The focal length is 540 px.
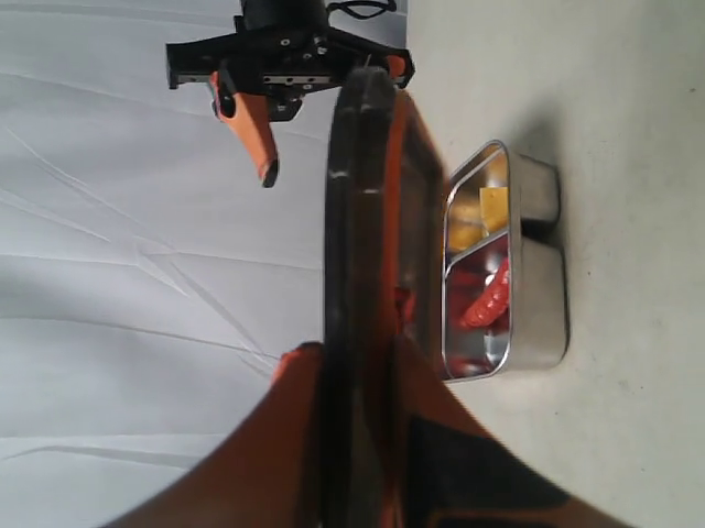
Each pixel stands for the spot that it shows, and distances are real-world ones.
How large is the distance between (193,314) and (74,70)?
1.383ft

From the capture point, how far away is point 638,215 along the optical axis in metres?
0.402

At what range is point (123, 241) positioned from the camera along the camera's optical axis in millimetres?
798

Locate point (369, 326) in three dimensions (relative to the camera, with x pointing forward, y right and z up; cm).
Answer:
(10.0, 0.3, -1.6)

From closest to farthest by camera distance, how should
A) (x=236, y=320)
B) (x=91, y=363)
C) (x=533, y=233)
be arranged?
(x=533, y=233) < (x=91, y=363) < (x=236, y=320)

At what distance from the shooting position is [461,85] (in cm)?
73.9

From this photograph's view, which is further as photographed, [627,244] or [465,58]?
[465,58]

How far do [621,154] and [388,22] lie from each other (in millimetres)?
772

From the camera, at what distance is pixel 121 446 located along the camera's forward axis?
717mm

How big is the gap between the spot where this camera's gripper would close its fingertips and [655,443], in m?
0.322

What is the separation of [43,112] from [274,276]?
419 mm

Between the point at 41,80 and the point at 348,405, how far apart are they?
908 millimetres

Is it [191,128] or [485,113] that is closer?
[485,113]

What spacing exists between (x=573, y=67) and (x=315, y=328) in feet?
1.730

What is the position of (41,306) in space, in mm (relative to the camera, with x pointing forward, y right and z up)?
(736, -417, -91)

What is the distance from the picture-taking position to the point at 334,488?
0.066 m

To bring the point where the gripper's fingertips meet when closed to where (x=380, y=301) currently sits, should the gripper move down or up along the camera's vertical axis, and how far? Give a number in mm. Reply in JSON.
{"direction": "up", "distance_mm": 20}

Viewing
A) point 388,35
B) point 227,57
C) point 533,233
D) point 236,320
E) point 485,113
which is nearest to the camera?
point 227,57

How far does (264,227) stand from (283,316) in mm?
147

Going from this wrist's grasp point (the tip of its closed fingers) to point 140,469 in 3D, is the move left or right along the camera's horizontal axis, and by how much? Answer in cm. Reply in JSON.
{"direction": "left", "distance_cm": 27.7}

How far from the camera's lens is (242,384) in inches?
31.32

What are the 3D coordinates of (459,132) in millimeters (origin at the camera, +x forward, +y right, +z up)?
(718, 143, 141)

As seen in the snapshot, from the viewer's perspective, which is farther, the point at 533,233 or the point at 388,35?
the point at 388,35

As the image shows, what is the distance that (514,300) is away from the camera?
1.412ft

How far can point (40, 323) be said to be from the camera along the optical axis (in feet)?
2.390

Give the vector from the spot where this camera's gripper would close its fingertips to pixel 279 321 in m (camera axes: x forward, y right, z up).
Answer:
(0.720, -0.113, -0.097)

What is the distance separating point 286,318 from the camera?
84.4 centimetres
